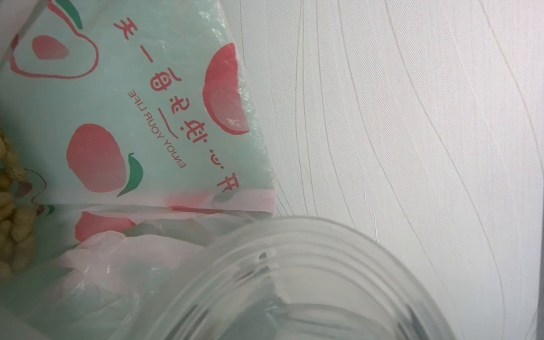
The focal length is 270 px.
The actual distance between the spot at pixel (323, 149) and the spot at pixel (248, 162) is close to 32.3 cm.
The estimated depth of the spot at pixel (10, 257) from the camera is 24.0 cm.
The photo places the spot at pixel (248, 162) at a depth of 22.1 cm.
Between the spot at pixel (10, 257) and the spot at pixel (525, 309), the distance is 70.4 cm.
Going straight from the spot at pixel (342, 126) to the spot at pixel (414, 31) covers 17.8 cm.
The camera is separated from the spot at pixel (323, 149) by 51.9 cm.
